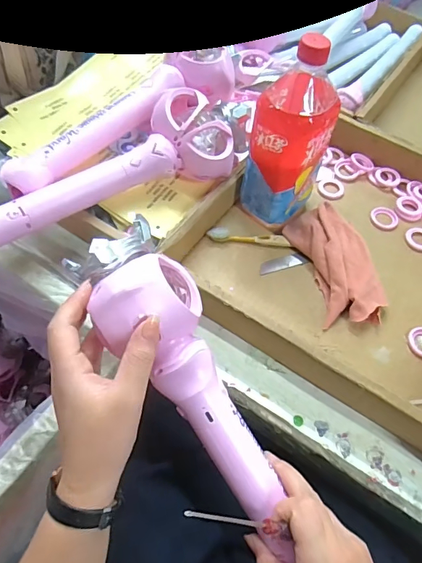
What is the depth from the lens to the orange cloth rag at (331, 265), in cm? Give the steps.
Opposite edges: (322, 201), (376, 321)
Real size parallel to the image plane ≈ 16.0 cm
Size in pixels = √((376 - 322)² + (321 - 201)²) = 132 px
Focal length ≈ 410 px
Depth = focal length · real size / size in pixels = 410 · 16.0 / 132 = 49.7 cm
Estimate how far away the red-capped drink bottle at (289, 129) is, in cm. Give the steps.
Opposite edges: (325, 36), (258, 220)
Real size parallel to the image plane ≈ 22.4 cm
Size in pixels = √((325 - 258)² + (220 - 36)²) = 196 px
Depth = focal length · real size / size in pixels = 410 · 22.4 / 196 = 46.9 cm
